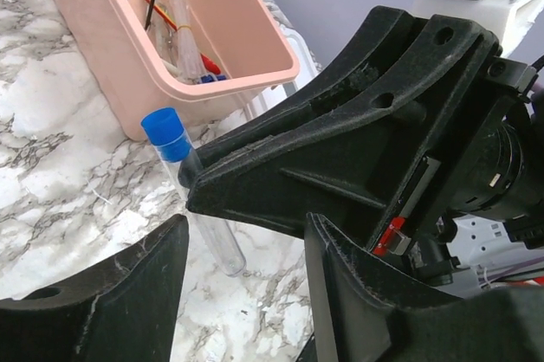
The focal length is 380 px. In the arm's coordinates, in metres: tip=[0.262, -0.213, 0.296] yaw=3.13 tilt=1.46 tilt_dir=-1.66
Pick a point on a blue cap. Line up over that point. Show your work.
Blue cap: at (161, 123)
Spot straight below the gripper: (247, 222)
Gap right in the picture ≈ -0.044 m
Gap up in the picture ≈ 0.018 m
Picture right, in the arm's axes = (cos(yaw), sin(yaw)) = (cos(3.13), sin(3.13)) = (-1.000, 0.012)
Picture up, in the arm's axes = (-sin(yaw), cos(yaw)) = (-0.012, -1.000)
Move = gap right * picture right + gap up * picture up = -0.044 * (-1.000, 0.012) + 0.018 * (-0.012, -1.000) = (0.044, -0.019) m
Target = tip + move = (0.262, -0.213) + (0.044, -0.019) = (0.306, -0.232) m
Length of the move = sqrt(0.044^2 + (-0.019)^2) = 0.048 m
Lined up before moving (within 0.02 m)? 0.048 >= 0.02, so no
